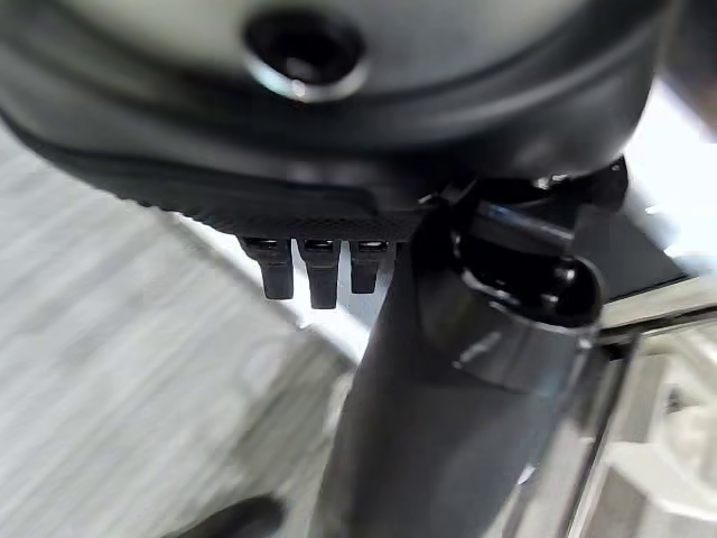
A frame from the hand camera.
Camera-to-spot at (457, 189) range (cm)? About 7.8 centimetres.
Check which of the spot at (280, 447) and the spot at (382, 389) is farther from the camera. The spot at (280, 447).
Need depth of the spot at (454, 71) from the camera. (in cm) About 4.6 centimetres.
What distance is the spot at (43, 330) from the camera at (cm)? About 52.5 centimetres.
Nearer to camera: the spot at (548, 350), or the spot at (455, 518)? The spot at (548, 350).
